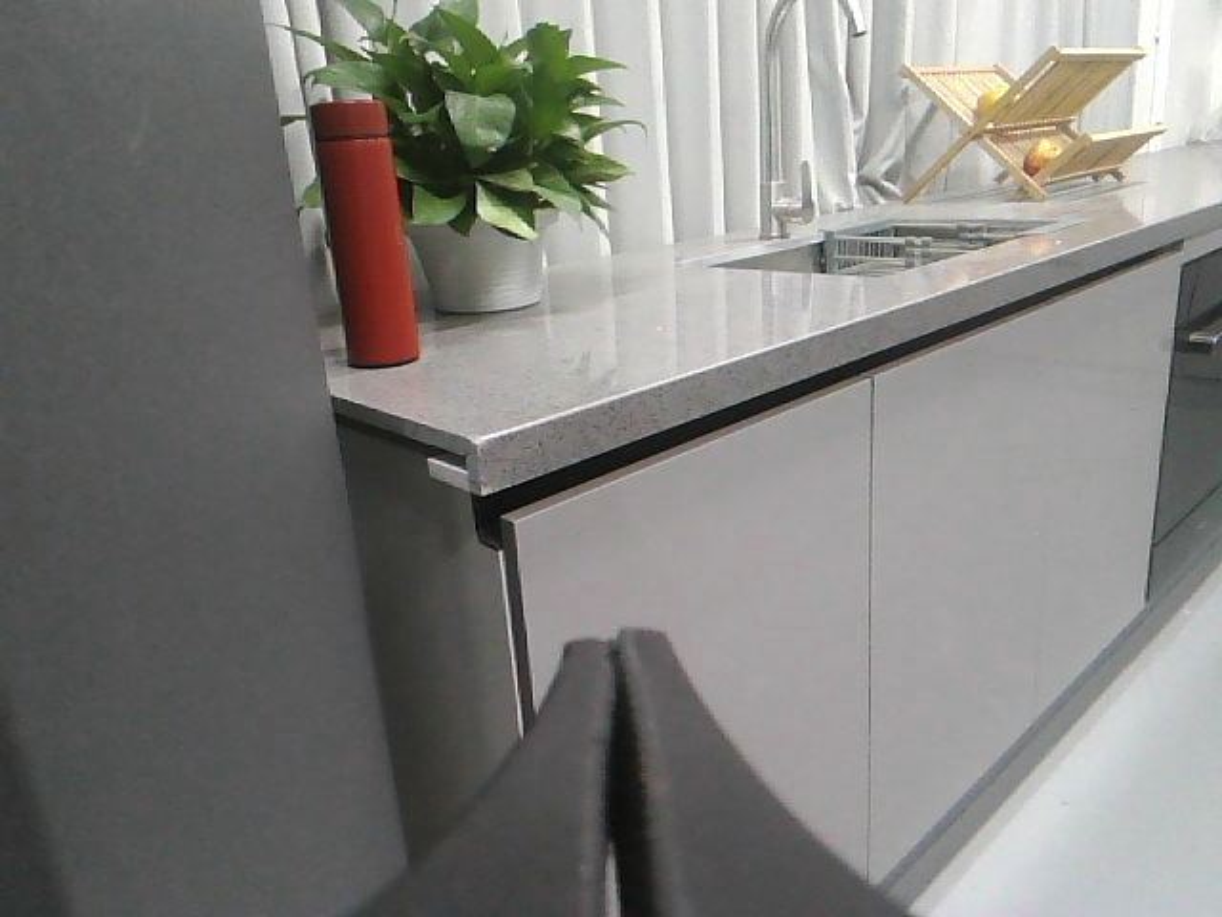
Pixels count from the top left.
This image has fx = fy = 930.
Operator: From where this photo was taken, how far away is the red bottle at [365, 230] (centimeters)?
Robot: 81.8 cm.
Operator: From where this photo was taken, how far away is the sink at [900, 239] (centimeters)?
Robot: 152.8 cm.
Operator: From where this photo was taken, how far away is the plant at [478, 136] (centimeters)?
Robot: 93.2 cm.
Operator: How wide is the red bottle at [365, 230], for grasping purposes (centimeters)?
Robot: 6.8 cm.
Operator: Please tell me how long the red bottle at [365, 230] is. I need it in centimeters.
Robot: 23.0 cm.
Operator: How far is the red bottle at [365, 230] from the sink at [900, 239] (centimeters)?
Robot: 99.3 cm.
